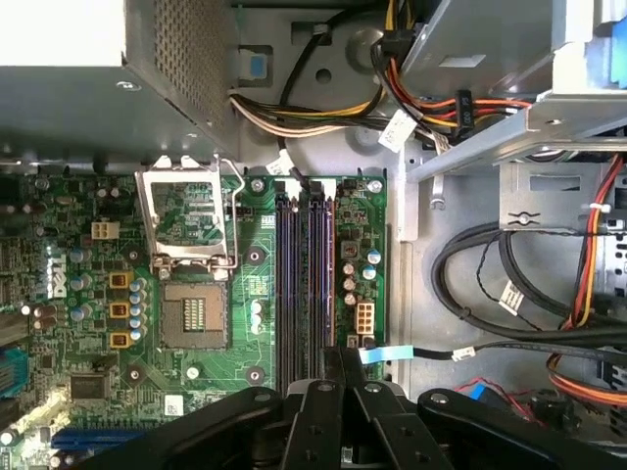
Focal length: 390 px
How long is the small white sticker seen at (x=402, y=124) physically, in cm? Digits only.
1.9
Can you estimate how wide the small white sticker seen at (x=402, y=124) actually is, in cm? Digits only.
1.3
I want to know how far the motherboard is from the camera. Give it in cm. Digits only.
23.3
